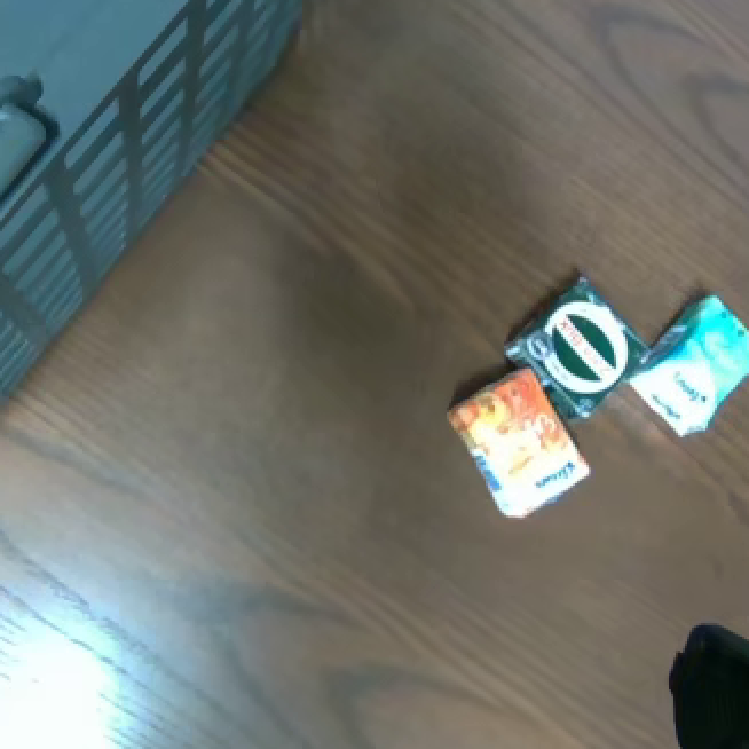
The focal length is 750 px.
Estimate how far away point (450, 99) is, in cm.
48.3
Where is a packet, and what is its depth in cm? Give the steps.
Position in the image: (706, 356)
Endpoints: (658, 413), (737, 321)
Apparent size = sqrt((737 - 658)**2 + (413 - 321)**2) = 121 px
True size ~ 7.6 cm
Distance from the camera = focal length * true size / apparent size = 750 * 7.6 / 121 = 47.1 cm
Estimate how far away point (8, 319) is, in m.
0.300
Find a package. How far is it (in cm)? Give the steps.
Position in the image: (509, 424)
Endpoints: (485, 388), (551, 500)
Apparent size = sqrt((551 - 485)**2 + (500 - 388)**2) = 130 px
True size ~ 7.6 cm
Distance from the camera = focal length * true size / apparent size = 750 * 7.6 / 130 = 43.8 cm
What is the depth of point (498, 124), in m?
0.486
